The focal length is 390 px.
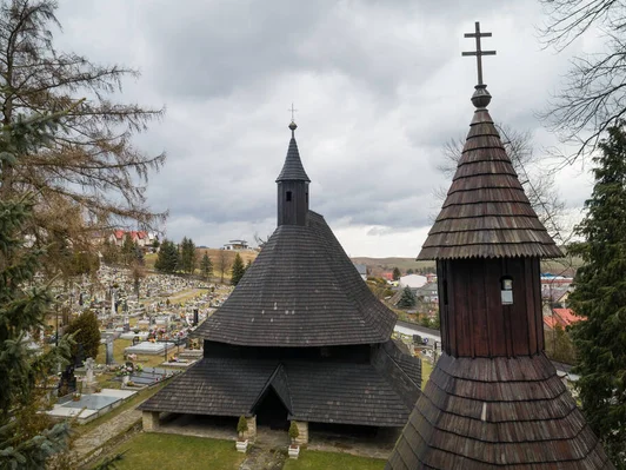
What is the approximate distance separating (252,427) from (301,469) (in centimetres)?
221

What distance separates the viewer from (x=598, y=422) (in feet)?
31.6

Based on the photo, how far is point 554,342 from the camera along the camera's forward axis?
23.5 metres

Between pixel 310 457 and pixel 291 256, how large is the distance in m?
6.45

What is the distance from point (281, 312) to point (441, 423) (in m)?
8.63

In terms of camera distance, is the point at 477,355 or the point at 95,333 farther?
the point at 95,333

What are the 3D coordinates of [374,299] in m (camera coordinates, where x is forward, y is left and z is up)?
(16.94, -2.66, -2.79)

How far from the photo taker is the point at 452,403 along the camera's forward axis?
4.83 meters

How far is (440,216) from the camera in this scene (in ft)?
18.3

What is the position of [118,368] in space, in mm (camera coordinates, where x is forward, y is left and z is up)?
(20157, 9980, -6820)

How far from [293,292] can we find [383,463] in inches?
223

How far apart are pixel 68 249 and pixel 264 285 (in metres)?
6.45

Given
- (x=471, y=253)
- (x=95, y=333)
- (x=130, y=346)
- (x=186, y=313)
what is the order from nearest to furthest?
(x=471, y=253)
(x=95, y=333)
(x=130, y=346)
(x=186, y=313)

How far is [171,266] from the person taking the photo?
216 ft

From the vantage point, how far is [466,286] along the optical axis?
5007 mm

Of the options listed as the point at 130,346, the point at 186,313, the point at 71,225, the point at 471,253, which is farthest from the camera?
the point at 186,313

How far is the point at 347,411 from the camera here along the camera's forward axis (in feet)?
37.3

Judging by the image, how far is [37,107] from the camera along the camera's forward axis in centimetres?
863

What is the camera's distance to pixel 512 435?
175 inches

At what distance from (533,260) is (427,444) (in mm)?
2675

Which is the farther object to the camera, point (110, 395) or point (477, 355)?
point (110, 395)

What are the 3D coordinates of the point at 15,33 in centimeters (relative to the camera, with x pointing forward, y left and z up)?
(853, 645, 436)
